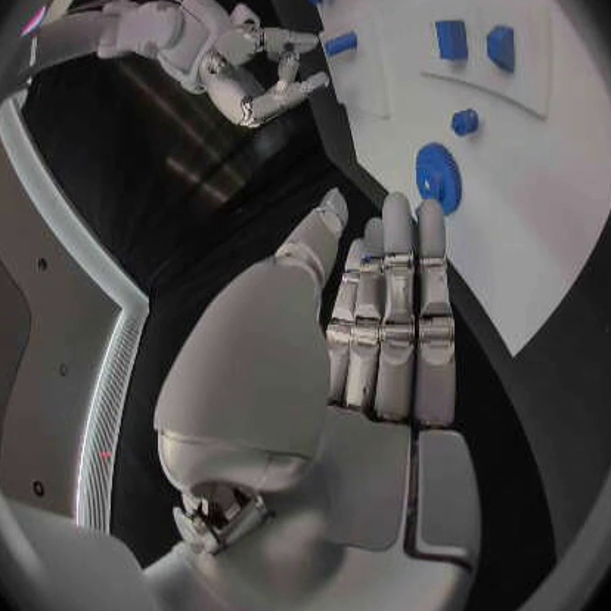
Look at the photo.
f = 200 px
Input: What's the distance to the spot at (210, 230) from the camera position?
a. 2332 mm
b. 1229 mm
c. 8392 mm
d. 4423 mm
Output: b
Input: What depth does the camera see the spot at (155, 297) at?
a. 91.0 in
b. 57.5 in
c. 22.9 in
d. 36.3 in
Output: b
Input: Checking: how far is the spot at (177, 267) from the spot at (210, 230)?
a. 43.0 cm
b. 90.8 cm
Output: a
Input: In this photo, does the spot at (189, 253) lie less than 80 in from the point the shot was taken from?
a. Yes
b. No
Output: a
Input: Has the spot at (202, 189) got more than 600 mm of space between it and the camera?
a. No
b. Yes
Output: b
